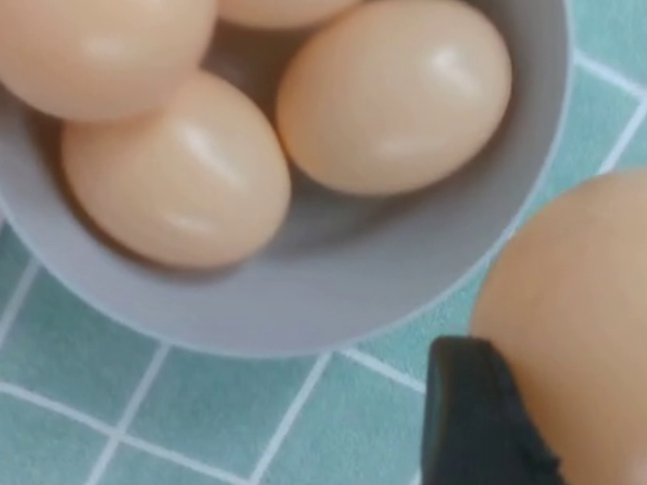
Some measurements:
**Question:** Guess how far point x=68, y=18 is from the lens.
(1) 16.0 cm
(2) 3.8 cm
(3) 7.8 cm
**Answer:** (1)

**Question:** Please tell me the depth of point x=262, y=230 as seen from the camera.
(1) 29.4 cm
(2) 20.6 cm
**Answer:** (2)

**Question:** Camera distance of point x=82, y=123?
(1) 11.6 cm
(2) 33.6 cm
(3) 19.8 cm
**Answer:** (3)

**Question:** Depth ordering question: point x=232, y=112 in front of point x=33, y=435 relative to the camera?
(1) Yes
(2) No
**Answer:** (1)

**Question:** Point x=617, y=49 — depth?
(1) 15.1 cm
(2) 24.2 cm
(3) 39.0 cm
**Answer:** (2)

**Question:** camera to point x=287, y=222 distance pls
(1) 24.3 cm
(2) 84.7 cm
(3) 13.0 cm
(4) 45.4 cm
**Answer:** (1)

